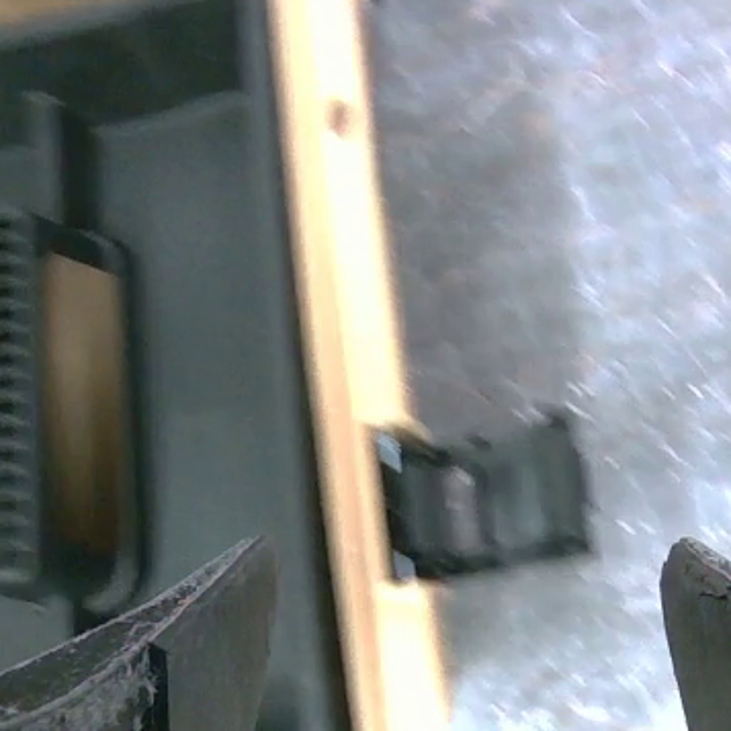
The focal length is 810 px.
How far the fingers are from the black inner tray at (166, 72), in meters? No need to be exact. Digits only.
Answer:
0.25
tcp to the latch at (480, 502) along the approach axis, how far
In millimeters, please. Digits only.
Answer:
88
